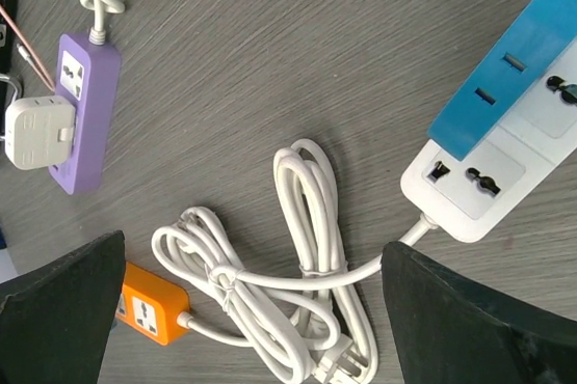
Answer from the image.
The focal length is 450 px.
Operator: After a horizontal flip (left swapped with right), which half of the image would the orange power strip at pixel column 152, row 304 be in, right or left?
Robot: right
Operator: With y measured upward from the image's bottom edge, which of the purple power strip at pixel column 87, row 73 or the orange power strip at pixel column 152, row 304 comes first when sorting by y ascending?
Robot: the orange power strip
